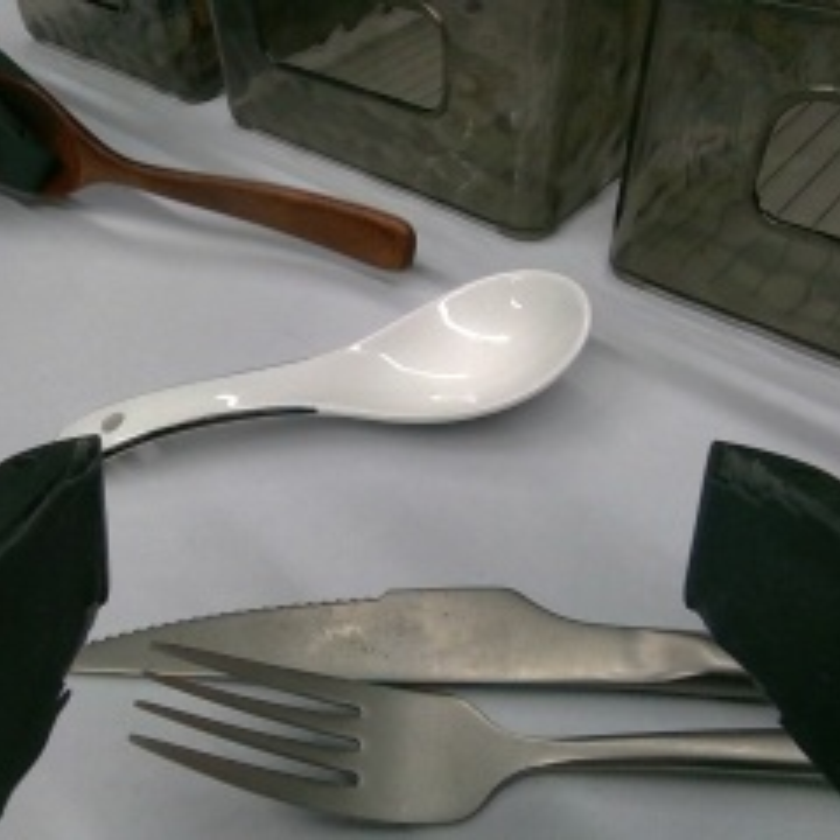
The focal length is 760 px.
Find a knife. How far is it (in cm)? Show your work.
Location: (411, 638)
Edge pixels: (416, 679), (420, 588)
Apparent size = sqrt((420 - 416)^2 + (679 - 588)^2) = 91 px
Real size ≈ 1.8 cm
Distance = focal length * real size / apparent size = 760 * 1.8 / 91 = 15.0 cm
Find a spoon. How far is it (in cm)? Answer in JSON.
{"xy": [488, 341], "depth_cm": 18.5}
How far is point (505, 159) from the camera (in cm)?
21.7
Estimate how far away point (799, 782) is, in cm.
12.1
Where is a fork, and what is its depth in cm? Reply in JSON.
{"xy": [411, 757], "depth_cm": 13.1}
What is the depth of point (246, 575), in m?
0.16
